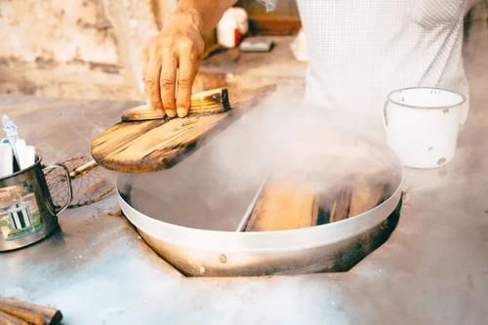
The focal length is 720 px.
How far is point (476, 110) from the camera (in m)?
1.414
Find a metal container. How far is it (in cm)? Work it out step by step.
Pixel: (236, 252)
Edge pixels: (123, 211), (385, 238)
Apparent size = √((385 − 123)² + (238 − 211)²) = 263 px
True size ≈ 36.0 cm
Depth = focal length × true size ÷ apparent size = 720 × 36.0 ÷ 263 = 98.6 cm
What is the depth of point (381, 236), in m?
1.019
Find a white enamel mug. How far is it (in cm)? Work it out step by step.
Pixel: (423, 125)
Edge pixels: (423, 87), (424, 167)
Apparent size = √((424 − 423)² + (167 − 87)²) = 80 px
True size ≈ 12.8 cm
Depth = focal length × true size ÷ apparent size = 720 × 12.8 ÷ 80 = 115.2 cm
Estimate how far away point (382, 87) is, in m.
1.420
